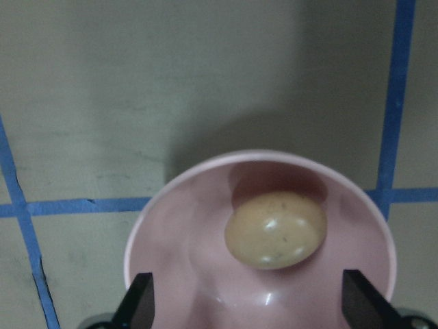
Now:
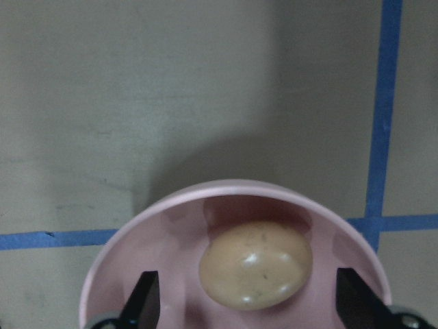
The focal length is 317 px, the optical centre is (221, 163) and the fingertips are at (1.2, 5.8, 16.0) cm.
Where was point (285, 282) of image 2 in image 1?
[301, 244]
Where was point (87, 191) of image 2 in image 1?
[124, 162]
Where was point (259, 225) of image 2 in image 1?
[280, 195]
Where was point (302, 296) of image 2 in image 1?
[317, 258]
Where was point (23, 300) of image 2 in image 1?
[67, 260]
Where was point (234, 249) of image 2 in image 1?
[257, 216]
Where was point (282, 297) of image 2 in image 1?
[299, 258]
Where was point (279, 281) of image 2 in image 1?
[297, 243]
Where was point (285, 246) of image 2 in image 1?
[303, 214]
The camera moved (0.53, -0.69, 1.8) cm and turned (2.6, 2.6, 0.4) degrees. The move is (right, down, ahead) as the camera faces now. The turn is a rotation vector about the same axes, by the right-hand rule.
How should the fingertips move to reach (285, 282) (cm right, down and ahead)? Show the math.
Match in image 1: (301, 244)
Lens distortion: small
Corrected for the turn = (301, 244) rotated by (-2.6, -2.6, -0.4) degrees = (287, 258)
Shift in y = 258 - 282 = -24 px
Pixels from centre = 258 - 163 = 95 px
Depth = (focal length * move down - pixels from centre * move ahead) / shift = (317 * (-0.69) - 95 * 1.8) / (-24) = (-218.73 - 171) / (-24) = -389.73 / (-24) = 16.2 cm
Right of the camera = (x - centre x) * depth / focal length = (285 - 221) * 16.2 / 317 = 3.3 cm
Down from the camera = (y - centre y) * depth / focal length = (282 - 163) * 16.2 / 317 = 6.1 cm
From the fingertips = (right, down, depth) - fingertips = (3.3, 6.1, 16.2) - (1.2, 5.8, 16.0) = (2.1, 0.3, 0.2) cm
Between the fingers? maybe
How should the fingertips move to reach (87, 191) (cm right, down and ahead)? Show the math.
Match in image 1: (124, 162)
Lens distortion: small
Corrected for the turn = (124, 162) rotated by (-2.6, -2.6, -0.4) degrees = (108, 177)
Shift in x = 108 - 87 = 21 px
Pixels from centre = 108 - 221 = -113 px
Depth = (focal length * move right - pixels from centre * move ahead) / shift = (317 * 0.53 - (-113) * 1.8) / 21 = (168.01 - (-203.4)) / 21 = 371.41 / 21 = 17.7 cm
Right of the camera = (x - centre x) * depth / focal length = (87 - 221) * 17.7 / 317 = -7.5 cm
Down from the camera = (y - centre y) * depth / focal length = (191 - 163) * 17.7 / 317 = 1.6 cm
From the fingertips = (right, down, depth) - fingertips = (-7.5, 1.6, 17.7) - (1.2, 5.8, 16.0) = (-8.7, -4.2, 1.7) cm
Between the fingers? no
